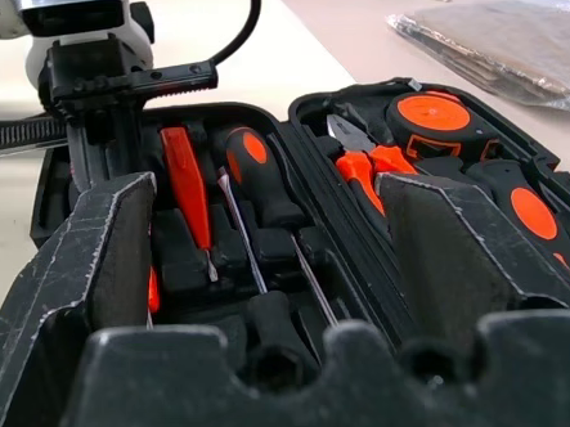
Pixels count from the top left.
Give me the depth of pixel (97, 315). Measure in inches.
2.5in

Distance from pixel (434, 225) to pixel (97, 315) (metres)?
0.053m

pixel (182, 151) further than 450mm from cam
no

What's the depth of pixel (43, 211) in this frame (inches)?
9.2in

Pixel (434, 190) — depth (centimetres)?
8.5cm

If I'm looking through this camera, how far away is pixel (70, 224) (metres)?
0.072m

